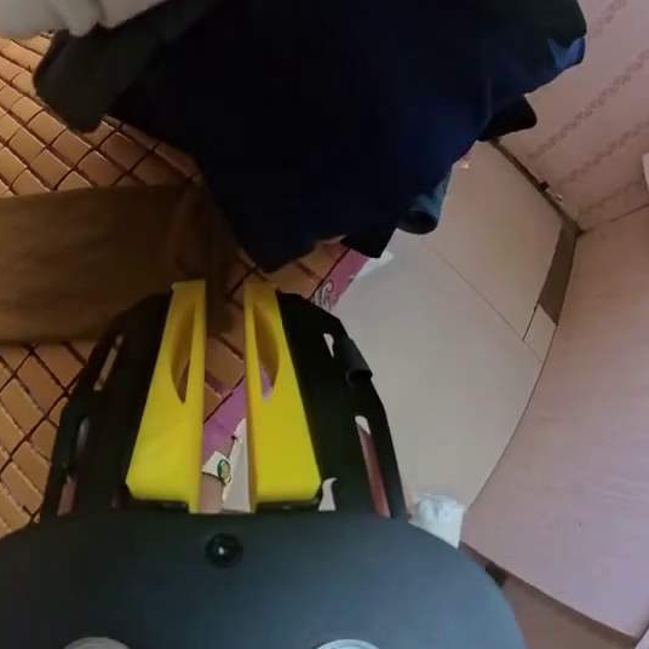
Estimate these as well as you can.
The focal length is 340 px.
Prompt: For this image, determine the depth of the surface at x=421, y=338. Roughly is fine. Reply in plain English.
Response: About 108 centimetres.

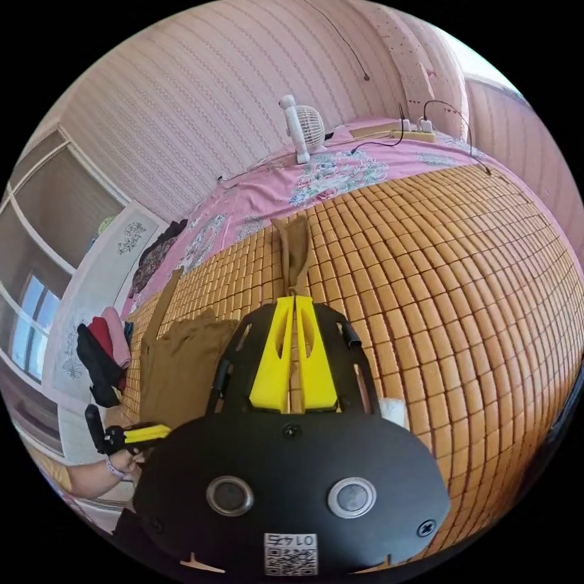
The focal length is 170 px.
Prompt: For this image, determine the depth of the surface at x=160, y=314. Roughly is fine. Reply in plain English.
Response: About 52 centimetres.

